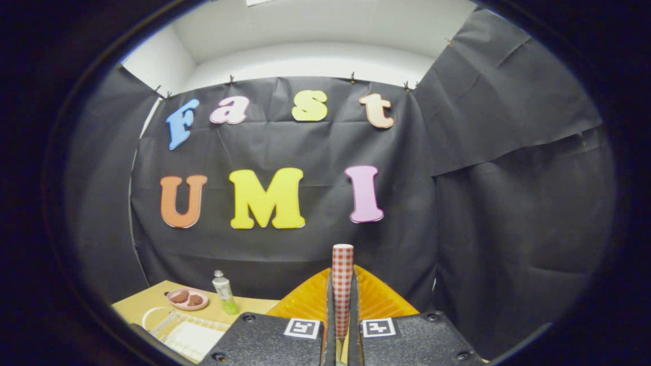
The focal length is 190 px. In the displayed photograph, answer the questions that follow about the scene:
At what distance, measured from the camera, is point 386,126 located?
3.134 feet

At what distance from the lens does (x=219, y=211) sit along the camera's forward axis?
75.3 cm

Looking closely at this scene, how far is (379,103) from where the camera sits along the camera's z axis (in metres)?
0.99

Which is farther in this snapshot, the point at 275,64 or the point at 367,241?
the point at 275,64

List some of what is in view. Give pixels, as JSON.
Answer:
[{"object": "checkered spoon handle", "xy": [342, 284]}, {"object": "bench", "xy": [143, 307]}, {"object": "orange plate", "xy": [373, 301]}]

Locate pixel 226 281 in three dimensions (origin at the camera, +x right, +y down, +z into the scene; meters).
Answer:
(-0.365, 0.383, 0.492)

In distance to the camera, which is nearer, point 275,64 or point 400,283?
point 400,283

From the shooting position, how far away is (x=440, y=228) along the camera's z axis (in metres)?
0.83

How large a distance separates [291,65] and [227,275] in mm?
1467

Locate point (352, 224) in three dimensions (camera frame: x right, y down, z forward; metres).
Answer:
(0.125, 0.219, 0.832)

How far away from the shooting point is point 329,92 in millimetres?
976

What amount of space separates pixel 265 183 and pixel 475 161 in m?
0.93

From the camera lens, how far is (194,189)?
75.1 centimetres

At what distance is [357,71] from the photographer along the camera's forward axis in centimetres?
103.6

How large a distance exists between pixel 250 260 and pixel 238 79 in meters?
1.23

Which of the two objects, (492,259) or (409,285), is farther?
(409,285)

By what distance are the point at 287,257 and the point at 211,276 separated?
432mm

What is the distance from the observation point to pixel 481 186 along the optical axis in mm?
538
